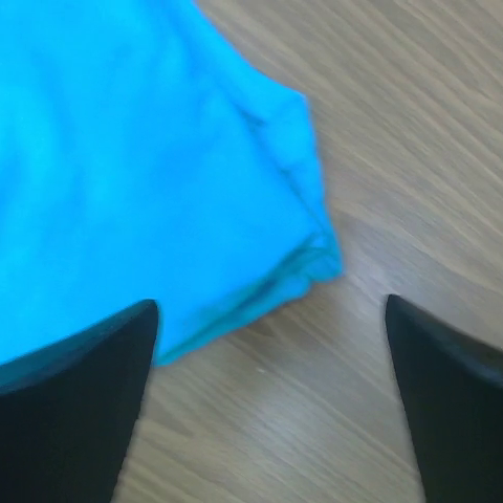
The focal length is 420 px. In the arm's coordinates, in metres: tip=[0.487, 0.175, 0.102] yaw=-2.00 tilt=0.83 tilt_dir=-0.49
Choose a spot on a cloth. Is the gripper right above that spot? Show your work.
Cloth: pixel (130, 165)
Going straight down, the gripper lands at: (268, 289)
Offset right in the image ≈ -0.064 m
Offset up in the image ≈ 0.061 m
Image right, in the arm's axes = (cos(yaw), sin(yaw)) = (cos(-2.00), sin(-2.00)) = (-0.416, -0.909)
Image up, in the arm's axes = (-sin(yaw), cos(yaw)) = (0.909, -0.416)
Move = offset right × image right + offset up × image up = -0.064 × (-0.416, -0.909) + 0.061 × (0.909, -0.416) = (0.082, 0.033) m
Target = tip + move = (0.487, 0.175) + (0.082, 0.033) = (0.569, 0.208) m
Distance to move = √(0.082² + 0.033²) = 0.088 m
Lined up (within 0.02 m)? 0.088 ≥ 0.02, so no
